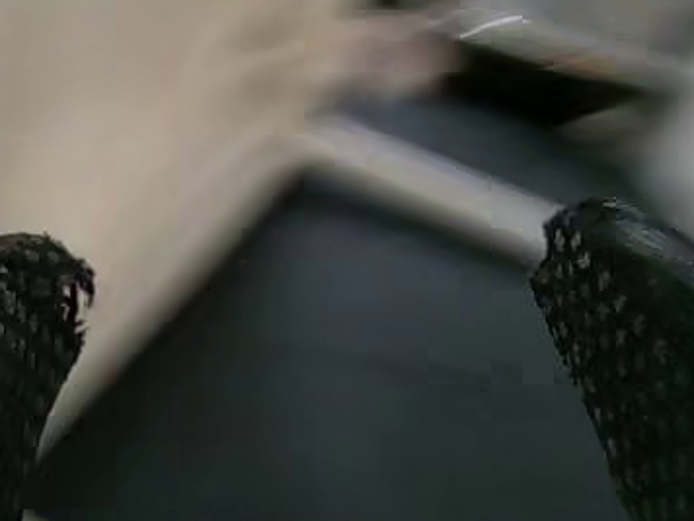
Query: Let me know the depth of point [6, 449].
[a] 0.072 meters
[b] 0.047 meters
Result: a
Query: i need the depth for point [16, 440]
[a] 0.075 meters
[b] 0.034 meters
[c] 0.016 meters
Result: a
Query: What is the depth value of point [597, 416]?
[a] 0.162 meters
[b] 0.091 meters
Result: b
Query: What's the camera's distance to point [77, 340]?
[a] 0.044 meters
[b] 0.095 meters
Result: b
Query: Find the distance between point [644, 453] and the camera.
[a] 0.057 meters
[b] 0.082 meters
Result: b
